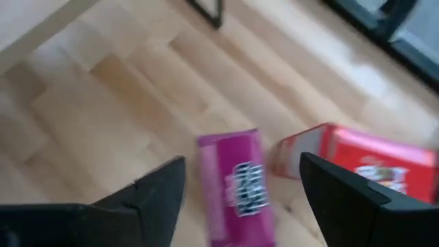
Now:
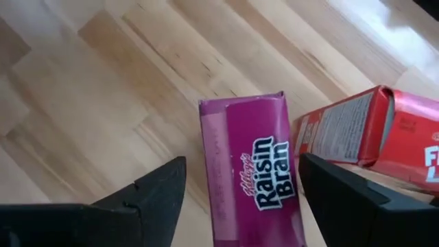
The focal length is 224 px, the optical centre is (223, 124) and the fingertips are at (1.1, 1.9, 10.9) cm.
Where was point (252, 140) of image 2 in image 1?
[235, 165]
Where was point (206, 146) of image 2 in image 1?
[201, 170]
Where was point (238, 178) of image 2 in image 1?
[224, 193]
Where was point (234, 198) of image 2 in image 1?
[221, 208]
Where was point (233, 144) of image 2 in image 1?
[221, 168]
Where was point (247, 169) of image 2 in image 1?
[230, 186]
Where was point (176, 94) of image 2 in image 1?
[175, 122]
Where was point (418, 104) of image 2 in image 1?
[351, 136]
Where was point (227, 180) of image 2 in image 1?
[216, 195]
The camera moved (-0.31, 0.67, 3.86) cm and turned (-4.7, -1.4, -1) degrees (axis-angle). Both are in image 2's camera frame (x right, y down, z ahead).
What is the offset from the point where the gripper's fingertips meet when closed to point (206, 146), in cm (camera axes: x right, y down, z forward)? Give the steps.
In image 1: (201, 170)
Lens distortion: small
Corrected for the turn = (201, 170) rotated by (4.7, 1.4, 1) degrees = (206, 151)
Shift in y = 151 - 146 = 5 px, too small to triangulate
Depth ≈ 10.1 cm
Right of the camera = (x - centre x) · depth / focal length = (206 - 223) · 10.1 / 224 = -0.8 cm
Down from the camera = (y - centre y) · depth / focal length = (146 - 124) · 10.1 / 224 = 1.0 cm
Offset = (right, down, depth) - fingertips = (-0.8, 1.0, 10.1) - (1.1, 1.9, 10.9) = (-1.9, -0.9, -0.8) cm
If I closed now, would that point be between the fingertips? maybe
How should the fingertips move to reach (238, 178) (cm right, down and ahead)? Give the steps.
In image 1: (224, 193)
Lens distortion: small
Corrected for the turn = (224, 193) rotated by (4.7, 1.4, 1) degrees = (228, 173)
Shift in x = 228 - 238 = -10 px
Pixels from centre = 228 - 223 = 5 px
Depth = (focal length · move right - pixels from centre · move ahead) / shift = (224 · (-0.31) - 5 · 3.86) / (-10) = (-69.44 - 19.3) / (-10) = -88.74 / (-10) = 8.9 cm
Right of the camera = (x - centre x) · depth / focal length = (238 - 223) · 8.9 / 224 = 0.6 cm
Down from the camera = (y - centre y) · depth / focal length = (178 - 124) · 8.9 / 224 = 2.1 cm
Offset = (right, down, depth) - fingertips = (0.6, 2.1, 8.9) - (1.1, 1.9, 10.9) = (-0.5, 0.2, -2.0) cm
If I closed now, would that point be between the fingertips? yes
